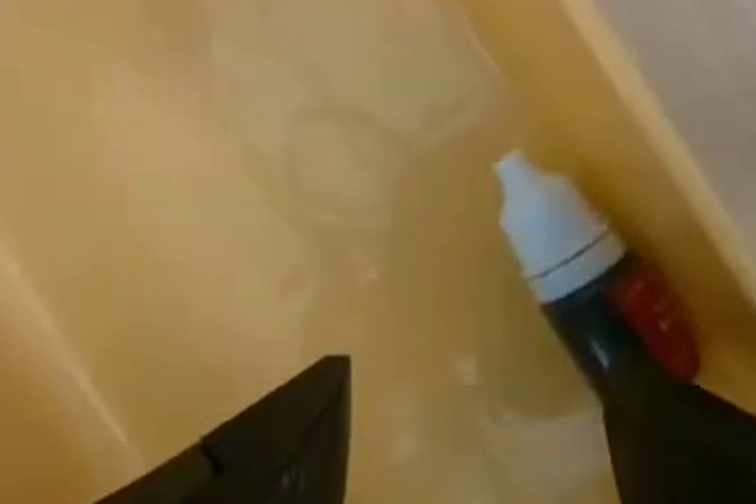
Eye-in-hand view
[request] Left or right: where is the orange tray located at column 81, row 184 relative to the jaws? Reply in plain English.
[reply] The lateral correction needed for the orange tray located at column 81, row 184 is to the left.
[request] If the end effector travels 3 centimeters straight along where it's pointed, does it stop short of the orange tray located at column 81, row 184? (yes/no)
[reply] yes
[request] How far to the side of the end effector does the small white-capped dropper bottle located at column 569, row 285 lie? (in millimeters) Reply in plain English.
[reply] The sideways correction needed to align the end effector with the small white-capped dropper bottle located at column 569, row 285 is 15 millimeters right.
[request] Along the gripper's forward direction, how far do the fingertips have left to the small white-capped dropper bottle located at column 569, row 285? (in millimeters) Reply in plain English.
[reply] The forward offset of the small white-capped dropper bottle located at column 569, row 285 from the gripper's fingertips along the gripper's pointing direction is 15 millimeters.
